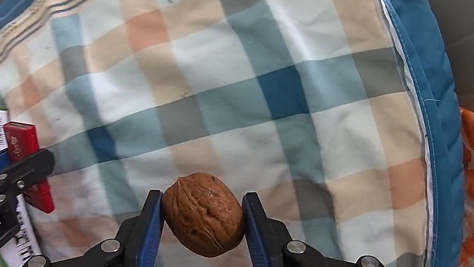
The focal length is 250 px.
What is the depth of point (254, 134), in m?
0.156
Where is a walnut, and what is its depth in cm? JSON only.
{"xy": [203, 213], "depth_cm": 10.0}
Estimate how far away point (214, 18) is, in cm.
15.4
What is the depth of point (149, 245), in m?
0.084
